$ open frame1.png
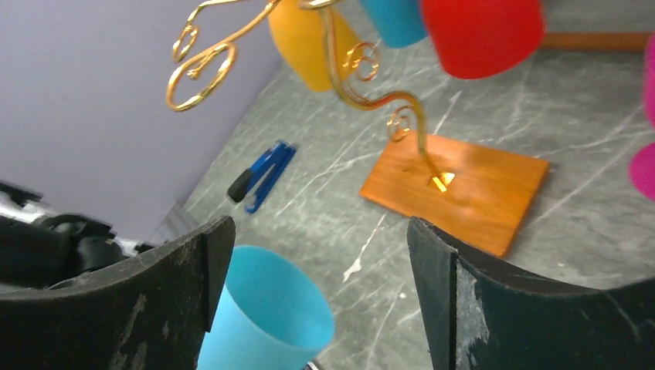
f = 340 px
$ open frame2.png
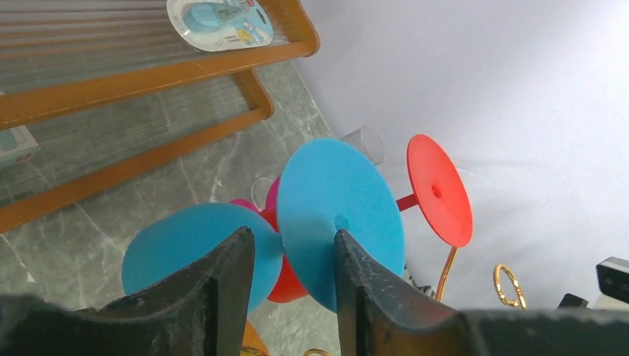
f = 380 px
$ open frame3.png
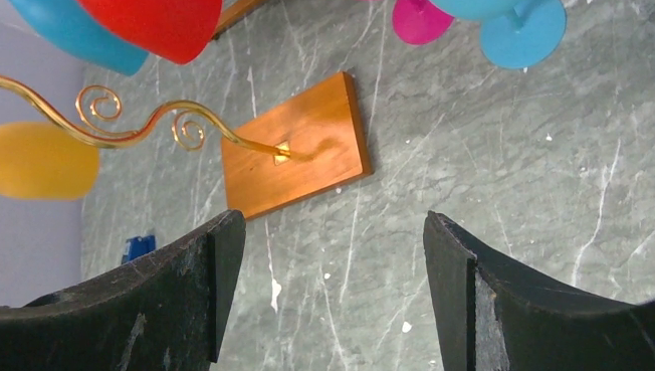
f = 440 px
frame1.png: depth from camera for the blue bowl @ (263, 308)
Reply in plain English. It's about 0.217m away.
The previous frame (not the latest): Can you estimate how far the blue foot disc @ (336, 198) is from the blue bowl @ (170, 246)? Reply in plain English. It comes to 0.112m.
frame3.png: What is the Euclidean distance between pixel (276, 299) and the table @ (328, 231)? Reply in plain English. Approximately 0.112m.
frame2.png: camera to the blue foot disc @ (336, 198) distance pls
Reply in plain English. The blue foot disc @ (336, 198) sits about 0.157m away.
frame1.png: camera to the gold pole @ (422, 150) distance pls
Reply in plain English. It's 0.375m away.
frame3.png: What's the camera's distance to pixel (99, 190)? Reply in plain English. It's roughly 0.833m from the lens.
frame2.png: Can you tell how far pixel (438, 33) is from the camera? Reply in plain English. It's 0.692m away.
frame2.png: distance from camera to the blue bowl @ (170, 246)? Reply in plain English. It's 0.213m away.
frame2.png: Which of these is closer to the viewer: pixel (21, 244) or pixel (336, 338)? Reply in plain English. That would be pixel (21, 244).
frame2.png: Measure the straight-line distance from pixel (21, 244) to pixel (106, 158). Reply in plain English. Straight line: 0.126m.
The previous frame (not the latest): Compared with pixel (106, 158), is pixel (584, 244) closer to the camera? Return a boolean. False
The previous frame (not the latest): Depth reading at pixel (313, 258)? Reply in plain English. Around 0.137m.
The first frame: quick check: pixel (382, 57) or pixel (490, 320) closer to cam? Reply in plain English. Pixel (490, 320) is the nearer one.
